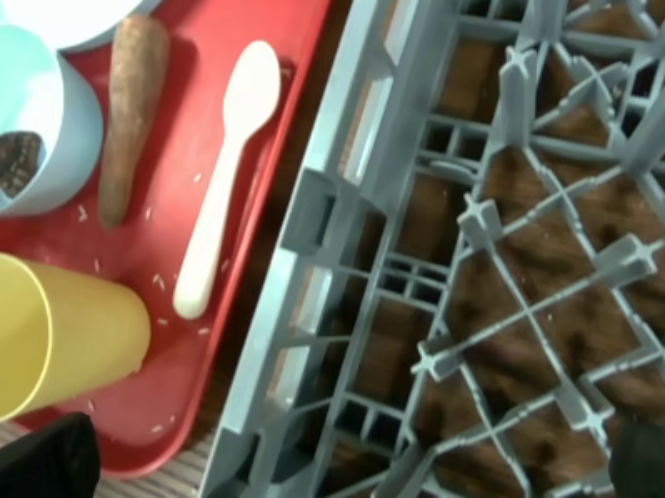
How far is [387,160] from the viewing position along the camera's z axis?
0.782 feet

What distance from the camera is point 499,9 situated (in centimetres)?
26.4

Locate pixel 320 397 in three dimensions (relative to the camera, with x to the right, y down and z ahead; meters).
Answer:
(-0.005, 0.070, 0.256)

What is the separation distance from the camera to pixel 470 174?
0.247m

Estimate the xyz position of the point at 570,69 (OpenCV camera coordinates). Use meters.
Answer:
(0.111, -0.083, 0.244)

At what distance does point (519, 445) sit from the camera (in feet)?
0.813

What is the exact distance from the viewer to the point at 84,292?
27.1cm

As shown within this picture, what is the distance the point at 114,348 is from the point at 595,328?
0.782 ft

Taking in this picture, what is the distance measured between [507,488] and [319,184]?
6.53 inches

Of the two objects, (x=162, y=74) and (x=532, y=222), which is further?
(x=162, y=74)

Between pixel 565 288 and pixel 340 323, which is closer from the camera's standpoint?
pixel 565 288

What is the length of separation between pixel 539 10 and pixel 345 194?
0.120m

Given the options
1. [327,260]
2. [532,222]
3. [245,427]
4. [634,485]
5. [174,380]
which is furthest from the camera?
[174,380]

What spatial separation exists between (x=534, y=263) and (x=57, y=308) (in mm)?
220

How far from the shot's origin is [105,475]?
299 millimetres

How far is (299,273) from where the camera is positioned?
0.194 meters

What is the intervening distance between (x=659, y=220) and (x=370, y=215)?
13.0 cm

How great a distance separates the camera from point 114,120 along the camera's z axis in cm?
31.7

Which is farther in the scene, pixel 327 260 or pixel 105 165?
pixel 105 165

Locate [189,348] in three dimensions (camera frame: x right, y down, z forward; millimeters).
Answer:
(-80, 56, 309)

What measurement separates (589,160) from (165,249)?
9.18 inches

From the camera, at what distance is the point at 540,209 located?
23.3cm

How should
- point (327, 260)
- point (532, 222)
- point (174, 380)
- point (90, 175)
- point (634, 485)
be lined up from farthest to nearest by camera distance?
point (90, 175) > point (174, 380) > point (532, 222) > point (327, 260) > point (634, 485)
